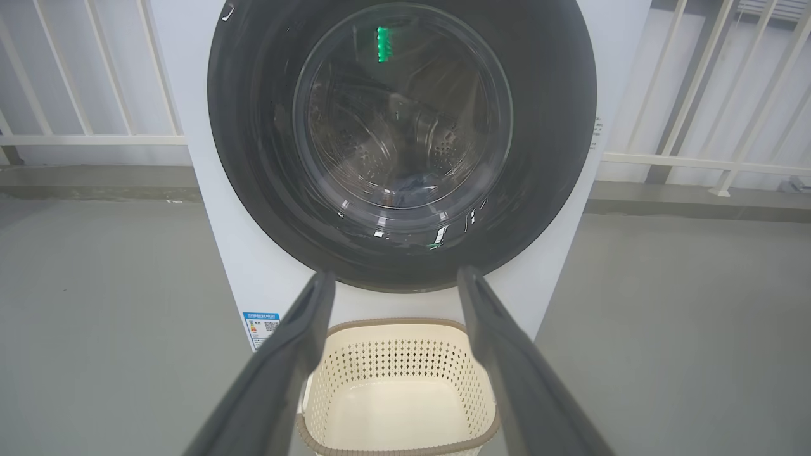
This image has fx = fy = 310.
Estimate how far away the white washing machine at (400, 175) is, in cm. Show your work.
Actual size ≈ 56.9 cm
Opposite edges: (196, 175), (594, 175)
Size in pixels = 594 − 196 = 398 px
Depth = focal length × actual size ÷ size in pixels = 310 × 56.9 ÷ 398 = 44.3 cm
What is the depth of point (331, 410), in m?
0.519
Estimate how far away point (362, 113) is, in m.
0.432
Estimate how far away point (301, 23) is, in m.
0.339
